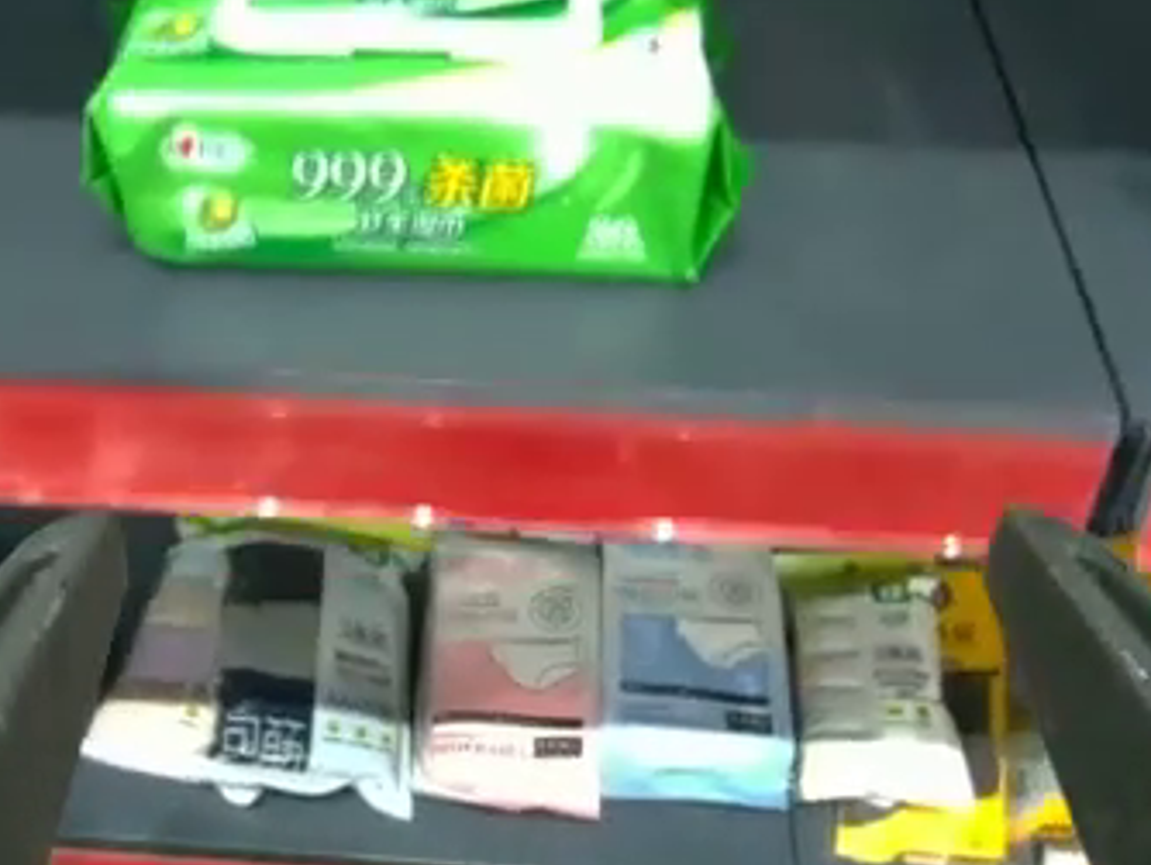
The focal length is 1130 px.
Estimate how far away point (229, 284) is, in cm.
37.4
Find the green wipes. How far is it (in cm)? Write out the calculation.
Position in the image: (411, 122)
Opposite edges: (87, 124), (728, 124)
Size in pixels = 728 - 87 = 641 px
True size ≈ 18.8 cm
Depth = focal length · true size / size in pixels = 1130 · 18.8 / 641 = 33.1 cm
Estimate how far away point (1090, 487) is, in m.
0.337
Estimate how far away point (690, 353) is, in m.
0.347
